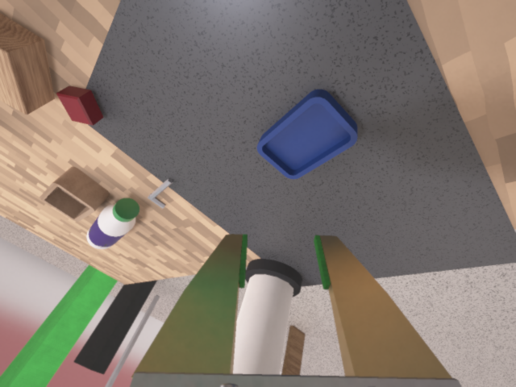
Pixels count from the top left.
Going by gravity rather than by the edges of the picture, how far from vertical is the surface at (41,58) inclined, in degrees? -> about 0°
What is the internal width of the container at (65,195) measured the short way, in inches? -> about 1.8 inches
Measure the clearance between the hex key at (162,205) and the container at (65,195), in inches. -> about 2.9 inches
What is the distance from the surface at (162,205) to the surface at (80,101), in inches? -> about 6.0 inches
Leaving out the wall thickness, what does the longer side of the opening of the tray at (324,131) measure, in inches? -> about 2.5 inches
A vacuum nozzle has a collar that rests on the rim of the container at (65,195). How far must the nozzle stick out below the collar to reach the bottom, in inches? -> about 1.0 inches
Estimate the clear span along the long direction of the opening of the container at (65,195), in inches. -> about 2.8 inches
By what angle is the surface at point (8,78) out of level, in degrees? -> about 0°
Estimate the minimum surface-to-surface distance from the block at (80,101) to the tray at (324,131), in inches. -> about 6.4 inches
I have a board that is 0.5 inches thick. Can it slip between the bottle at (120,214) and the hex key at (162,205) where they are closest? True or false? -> true
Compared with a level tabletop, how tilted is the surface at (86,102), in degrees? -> about 89°
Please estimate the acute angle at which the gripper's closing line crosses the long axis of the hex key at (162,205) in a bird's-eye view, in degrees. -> about 46°
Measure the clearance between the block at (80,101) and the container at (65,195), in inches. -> about 4.5 inches
